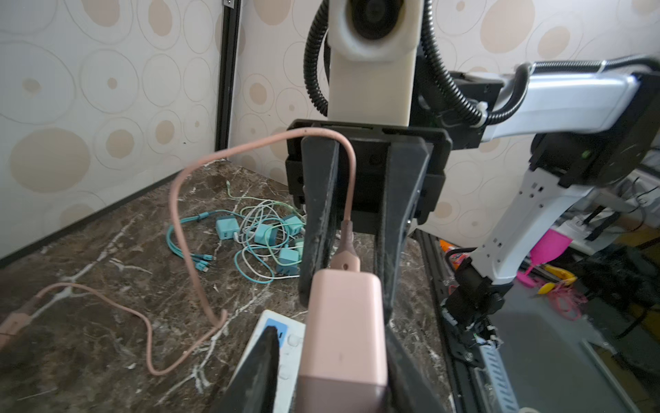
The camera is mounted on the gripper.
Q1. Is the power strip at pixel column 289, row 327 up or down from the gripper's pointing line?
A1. down

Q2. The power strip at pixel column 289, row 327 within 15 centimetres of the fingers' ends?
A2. no

